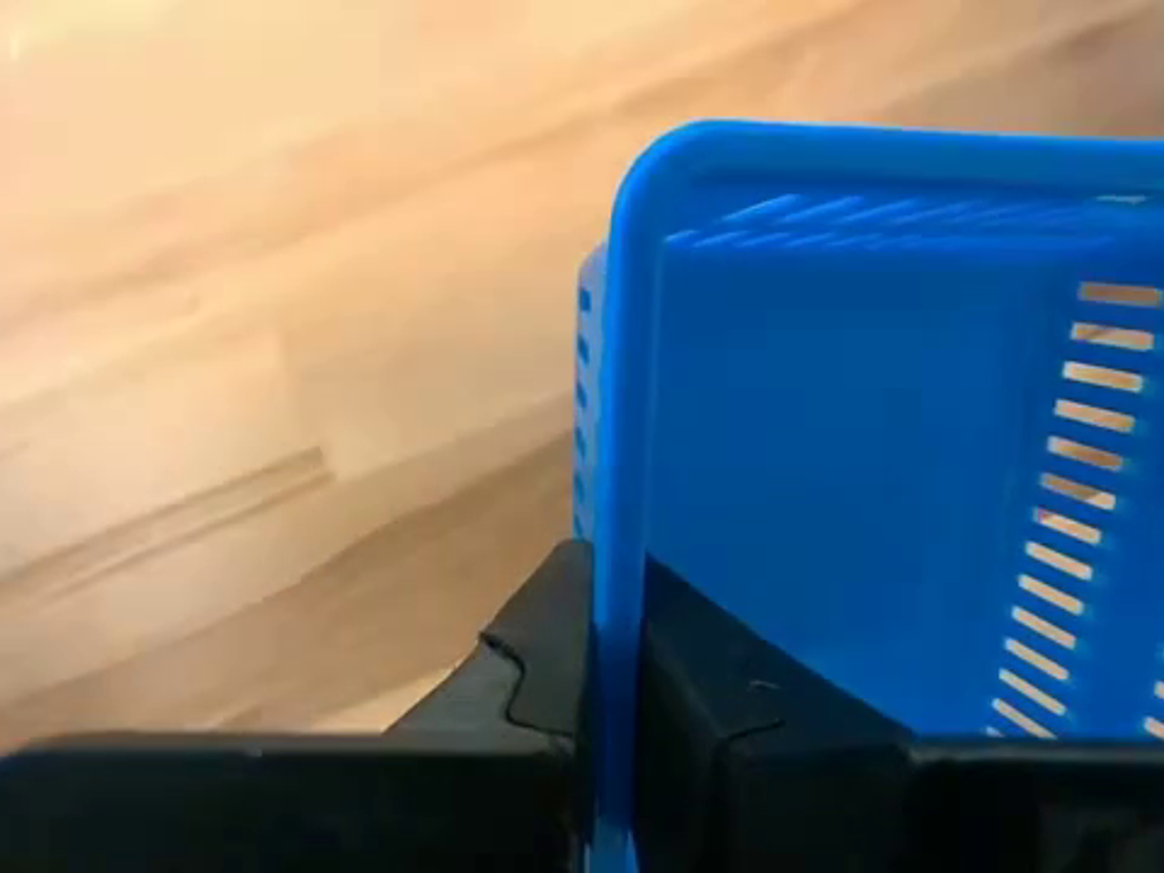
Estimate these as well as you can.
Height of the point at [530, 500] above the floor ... 0 in
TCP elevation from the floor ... 5 in
